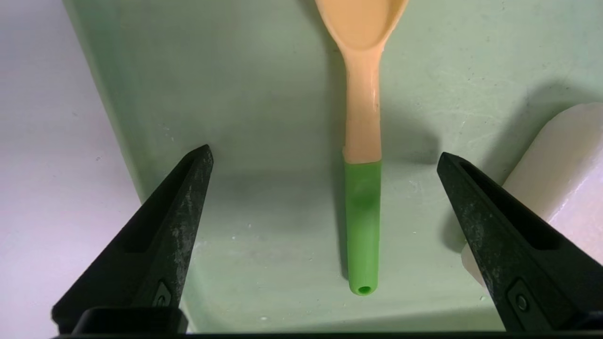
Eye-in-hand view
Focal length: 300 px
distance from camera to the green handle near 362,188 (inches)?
About 4.4 inches
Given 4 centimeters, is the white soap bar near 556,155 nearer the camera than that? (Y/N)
N
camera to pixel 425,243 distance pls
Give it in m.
About 0.137 meters
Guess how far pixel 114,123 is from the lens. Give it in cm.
About 10.8 centimeters
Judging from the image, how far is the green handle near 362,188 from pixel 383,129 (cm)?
About 2.3 centimeters
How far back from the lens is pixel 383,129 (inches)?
About 4.3 inches
